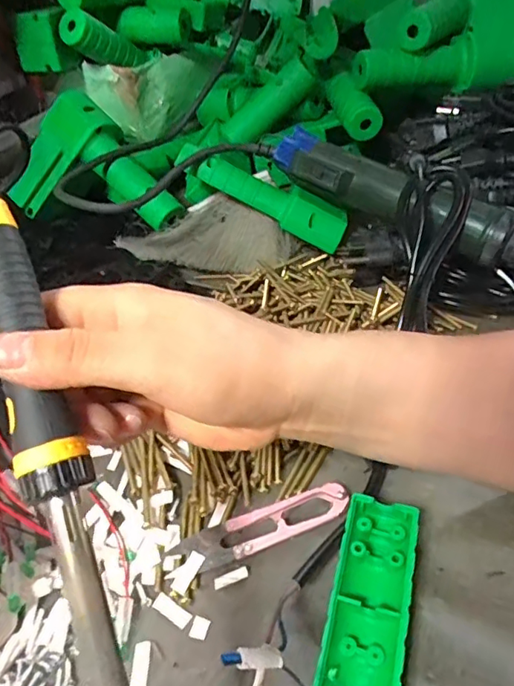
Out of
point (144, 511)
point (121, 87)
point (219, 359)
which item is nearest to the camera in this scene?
point (219, 359)

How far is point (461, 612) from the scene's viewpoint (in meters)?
0.261

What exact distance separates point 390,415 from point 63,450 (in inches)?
4.91

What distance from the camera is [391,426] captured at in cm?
21.9

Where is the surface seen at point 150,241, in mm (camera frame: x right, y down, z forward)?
(-93, -89, 457)

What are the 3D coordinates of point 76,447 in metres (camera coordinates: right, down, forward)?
(-0.062, 0.036, 0.182)

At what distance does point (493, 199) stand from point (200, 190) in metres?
0.248

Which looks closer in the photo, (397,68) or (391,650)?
(391,650)

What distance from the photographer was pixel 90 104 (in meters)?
0.470

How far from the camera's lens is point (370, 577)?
0.263m

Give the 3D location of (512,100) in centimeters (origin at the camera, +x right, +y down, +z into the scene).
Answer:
(21.4, -20.3, 44.1)

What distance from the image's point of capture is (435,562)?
280 millimetres

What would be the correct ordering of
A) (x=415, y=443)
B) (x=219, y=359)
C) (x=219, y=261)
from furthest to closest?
(x=219, y=261) > (x=415, y=443) > (x=219, y=359)

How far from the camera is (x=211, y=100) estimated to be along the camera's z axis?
0.564 meters

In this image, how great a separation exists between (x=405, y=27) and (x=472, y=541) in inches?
17.02

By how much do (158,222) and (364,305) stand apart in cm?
19.2

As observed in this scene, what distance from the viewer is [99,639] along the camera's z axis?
0.560 ft

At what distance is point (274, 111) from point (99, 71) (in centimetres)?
18.5

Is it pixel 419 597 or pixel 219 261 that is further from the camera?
pixel 219 261

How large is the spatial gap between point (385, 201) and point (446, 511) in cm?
22.1

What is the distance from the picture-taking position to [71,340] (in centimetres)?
17.8

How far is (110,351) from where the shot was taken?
18.0cm
